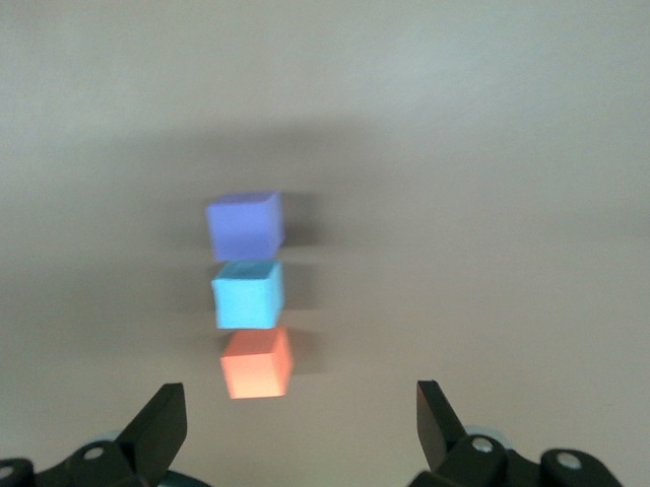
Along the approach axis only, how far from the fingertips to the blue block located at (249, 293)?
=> About 24.0 centimetres.
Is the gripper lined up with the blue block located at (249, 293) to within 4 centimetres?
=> No.
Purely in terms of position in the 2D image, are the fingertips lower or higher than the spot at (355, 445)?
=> Higher.
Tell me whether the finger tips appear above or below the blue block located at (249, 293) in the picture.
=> Below.
